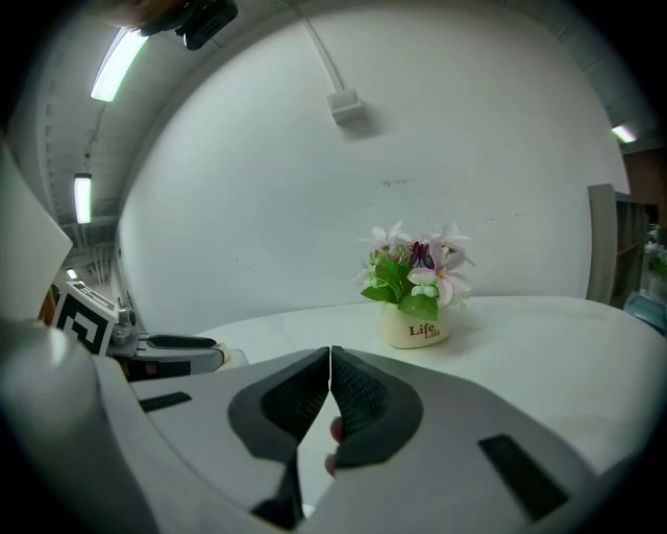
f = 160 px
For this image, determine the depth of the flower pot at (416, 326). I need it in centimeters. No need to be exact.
21 centimeters
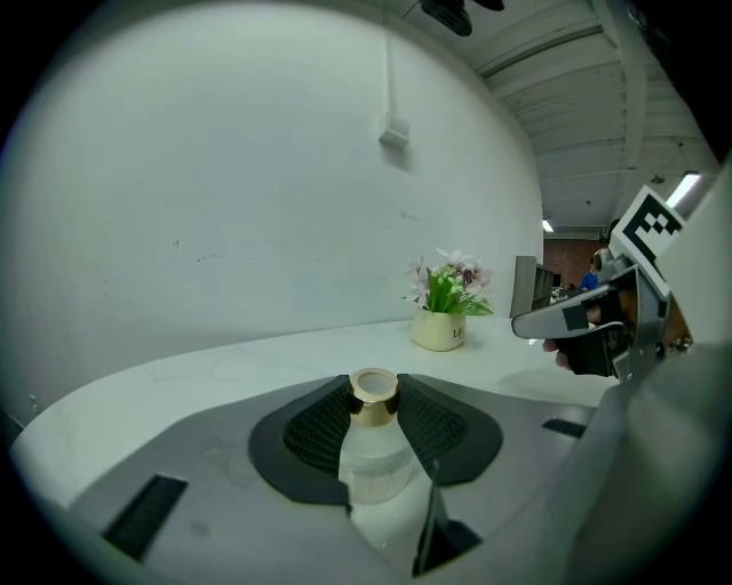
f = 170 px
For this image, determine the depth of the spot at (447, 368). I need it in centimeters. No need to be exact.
25 centimeters
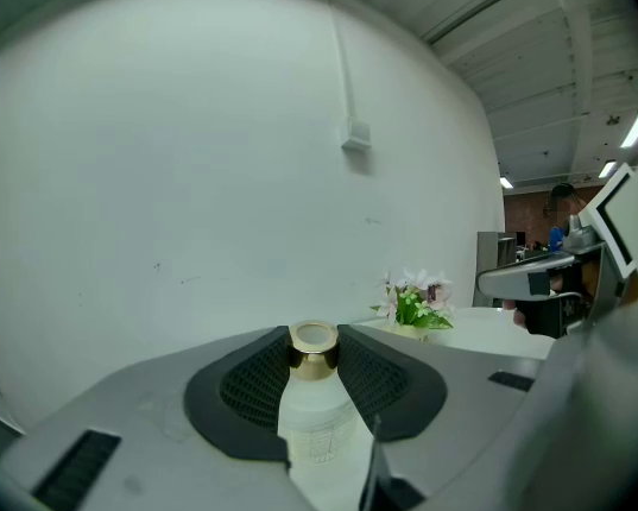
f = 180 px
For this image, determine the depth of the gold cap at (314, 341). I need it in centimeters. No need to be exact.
10 centimeters
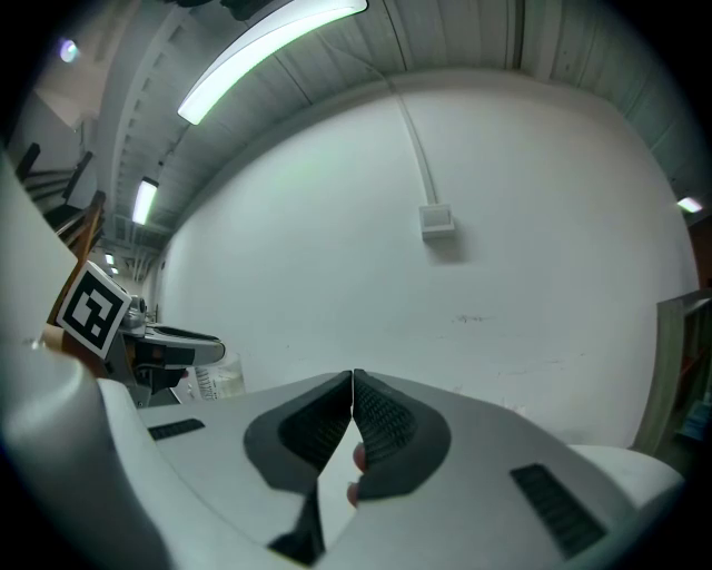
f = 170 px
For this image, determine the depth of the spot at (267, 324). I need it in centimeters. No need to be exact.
61 centimeters
